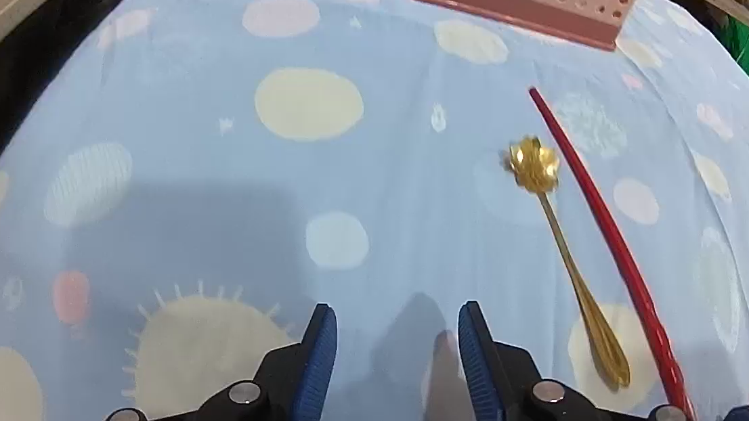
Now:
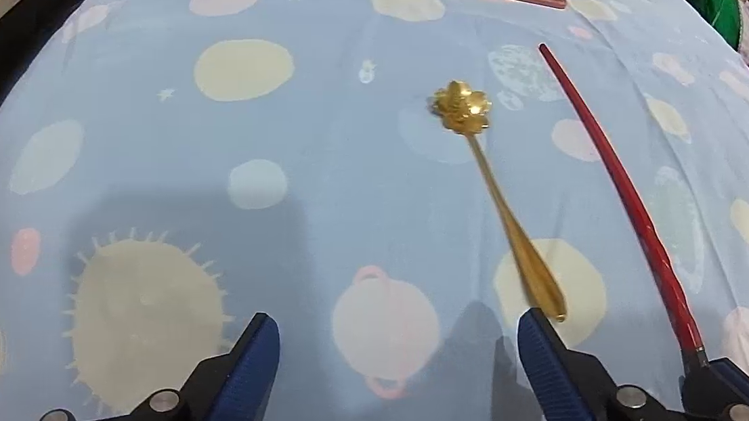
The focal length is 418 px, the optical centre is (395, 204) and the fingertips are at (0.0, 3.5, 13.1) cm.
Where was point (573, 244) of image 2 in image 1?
[634, 309]
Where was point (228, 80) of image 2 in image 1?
[292, 115]
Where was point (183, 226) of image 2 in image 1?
[253, 282]
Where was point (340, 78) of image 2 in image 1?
[409, 122]
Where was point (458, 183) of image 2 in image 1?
[532, 247]
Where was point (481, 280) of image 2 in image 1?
[556, 349]
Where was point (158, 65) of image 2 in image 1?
[212, 88]
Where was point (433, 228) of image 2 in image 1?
[512, 294]
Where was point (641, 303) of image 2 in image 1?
[687, 364]
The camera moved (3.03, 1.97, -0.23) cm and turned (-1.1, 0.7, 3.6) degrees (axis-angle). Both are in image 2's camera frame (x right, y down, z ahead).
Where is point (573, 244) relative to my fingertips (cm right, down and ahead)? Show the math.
In image 1: (634, 309)
Lens distortion: too large to triangulate
Estimated depth: about 15.9 cm
Right of the camera: about 7.3 cm
Down from the camera: about 1.6 cm
Offset = (right, down, depth) - fingertips = (7.3, 1.6, 15.9) - (0.0, 3.5, 13.1) = (7.3, -1.9, 2.8) cm
Would closing now pinch that exact spot? no
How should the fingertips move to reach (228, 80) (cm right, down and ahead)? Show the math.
In image 1: (292, 115)
Lens distortion: too large to triangulate
Estimated depth: about 18.9 cm
Right of the camera: about -8.3 cm
Down from the camera: about -6.1 cm
Offset = (right, down, depth) - fingertips = (-8.3, -6.1, 18.9) - (0.0, 3.5, 13.1) = (-8.3, -9.6, 5.8) cm
Would closing now pinch that exact spot? no
